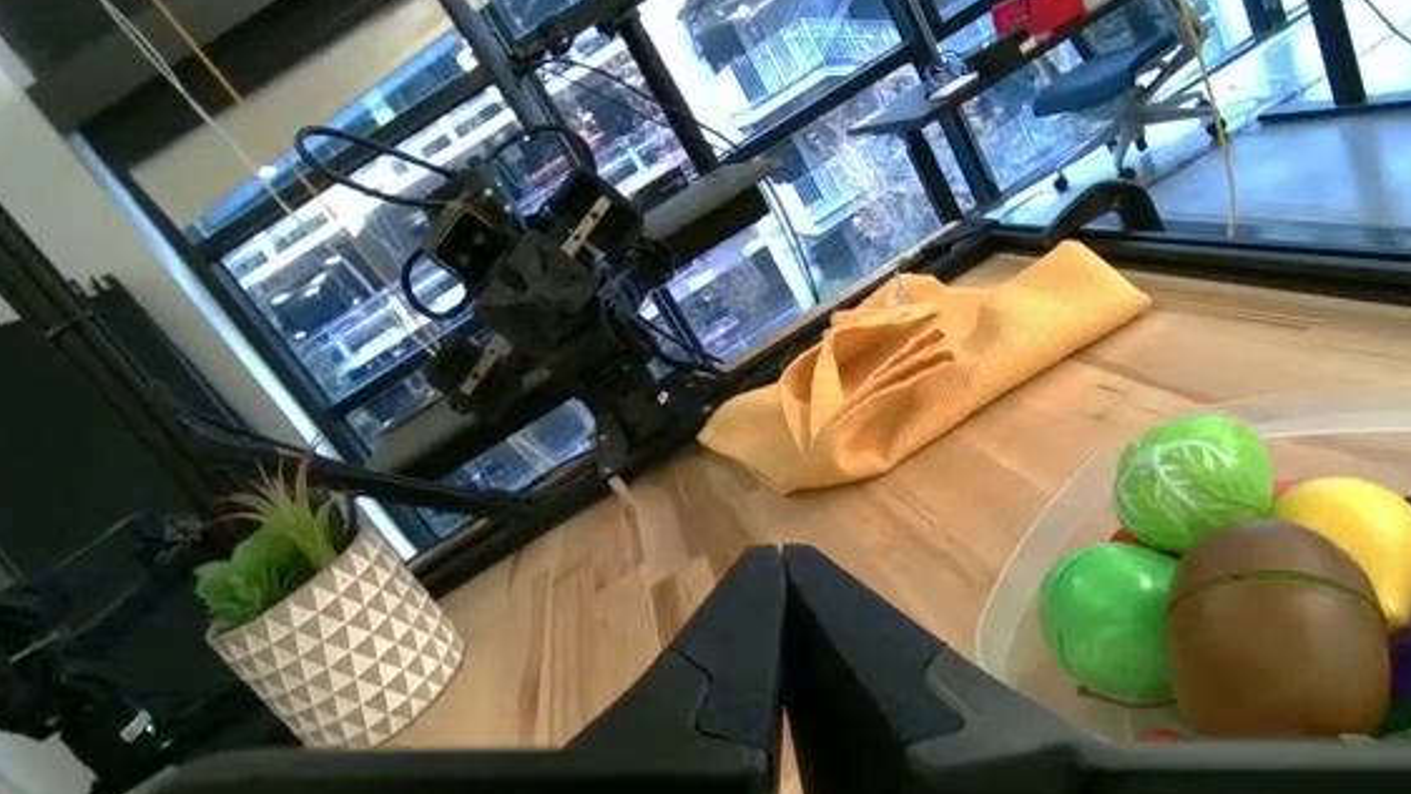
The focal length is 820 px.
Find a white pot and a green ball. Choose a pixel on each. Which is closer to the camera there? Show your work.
White pot: pixel (347, 654), depth ≈ 55.6 cm
Green ball: pixel (1193, 483), depth ≈ 26.1 cm
Compare the depths: 26.1 < 55.6
Closer to the camera: green ball
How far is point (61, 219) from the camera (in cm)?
338.4
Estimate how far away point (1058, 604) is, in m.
0.277
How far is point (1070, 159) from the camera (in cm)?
370.4
